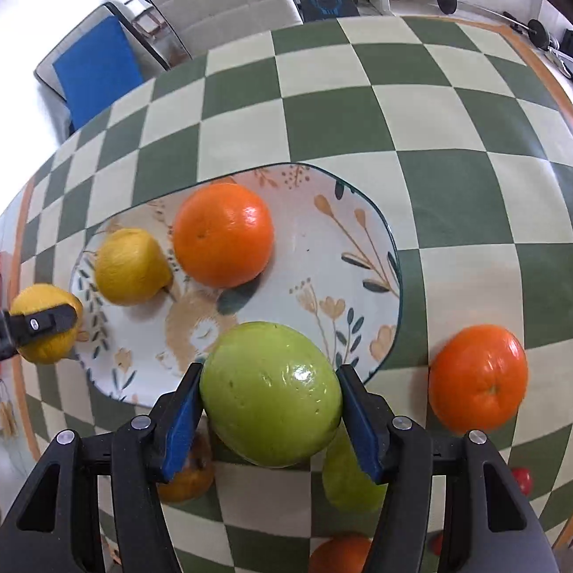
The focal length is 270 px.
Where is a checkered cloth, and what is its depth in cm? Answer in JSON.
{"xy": [471, 185], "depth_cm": 13.9}
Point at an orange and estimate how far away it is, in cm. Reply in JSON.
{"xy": [224, 234], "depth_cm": 13.2}
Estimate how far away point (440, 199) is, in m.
0.147
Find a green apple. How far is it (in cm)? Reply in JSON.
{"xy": [270, 392], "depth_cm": 8.7}
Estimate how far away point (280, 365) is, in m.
0.091
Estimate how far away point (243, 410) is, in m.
0.087
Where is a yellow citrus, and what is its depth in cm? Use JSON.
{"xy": [132, 267], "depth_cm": 15.3}
